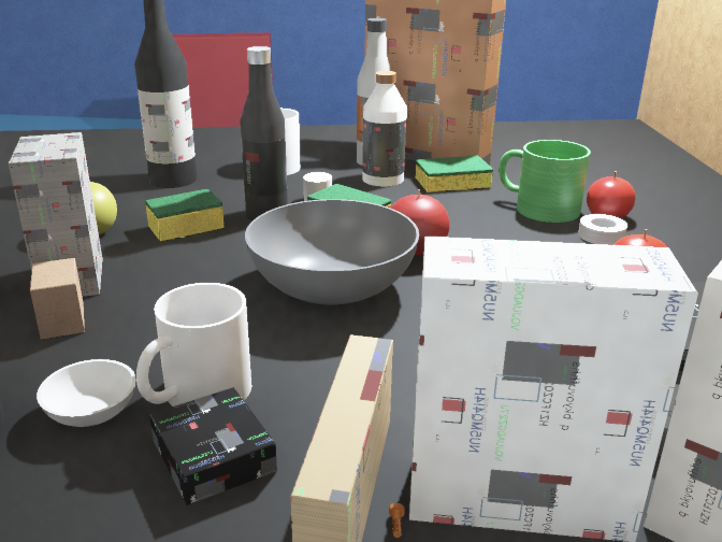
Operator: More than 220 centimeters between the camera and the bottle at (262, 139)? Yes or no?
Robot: no
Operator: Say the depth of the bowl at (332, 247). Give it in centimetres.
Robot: About 91.2 centimeters from the camera.
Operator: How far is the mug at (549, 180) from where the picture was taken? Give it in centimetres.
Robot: Its depth is about 100.6 centimeters.
